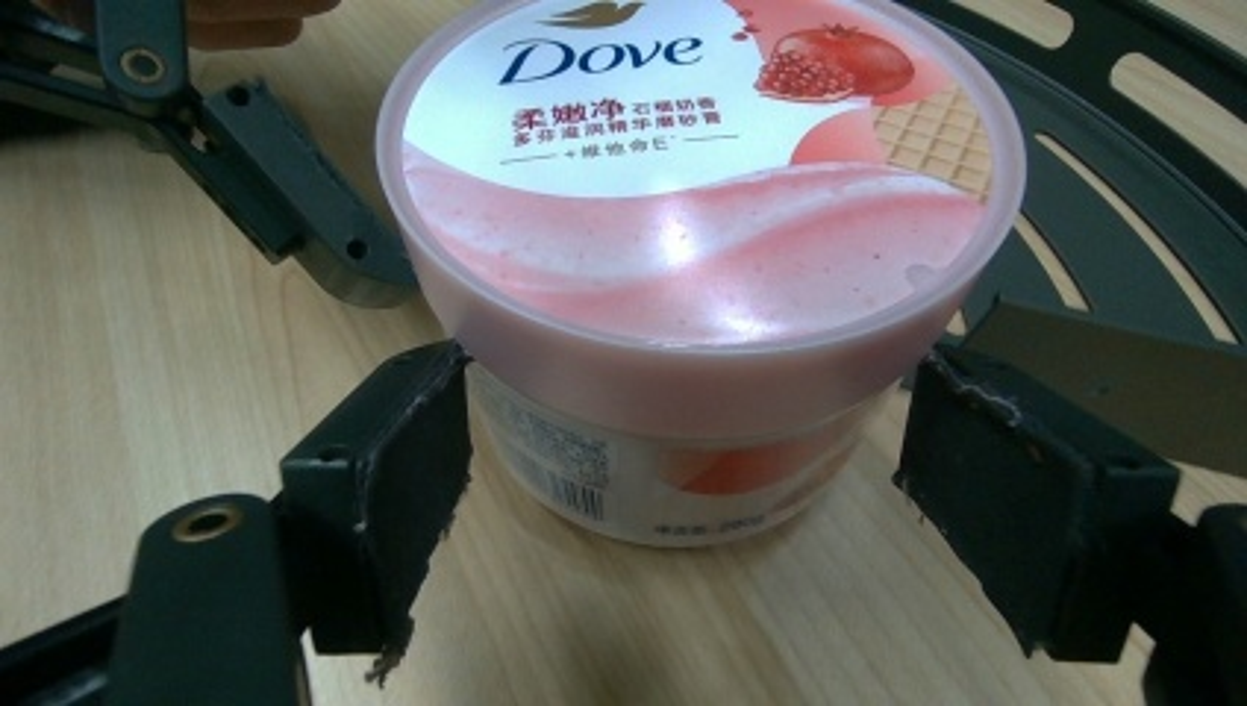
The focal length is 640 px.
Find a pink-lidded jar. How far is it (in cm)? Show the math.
Location: (704, 180)
Endpoints: (419, 273), (977, 273)
Span in the image = 977 - 419 = 558 px
Real span ~ 6.5 cm
Distance from the camera = focal length * real span / span in the image = 640 * 6.5 / 558 = 7.5 cm
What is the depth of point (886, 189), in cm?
7.7
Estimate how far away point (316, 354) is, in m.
0.165
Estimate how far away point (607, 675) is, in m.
0.127
